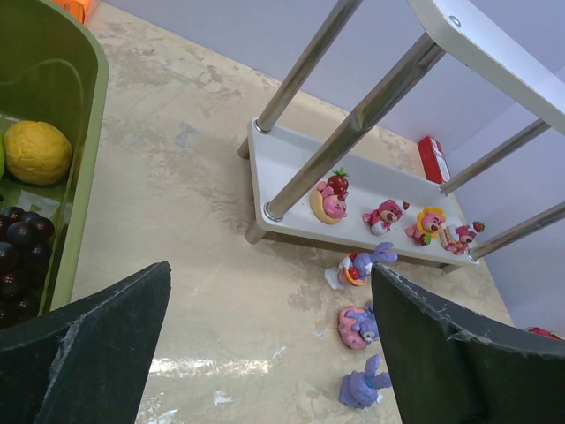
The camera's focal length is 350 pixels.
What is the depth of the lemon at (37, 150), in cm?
33.9
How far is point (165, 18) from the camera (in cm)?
63.8
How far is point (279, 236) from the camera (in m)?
0.527
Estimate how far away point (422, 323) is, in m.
0.093
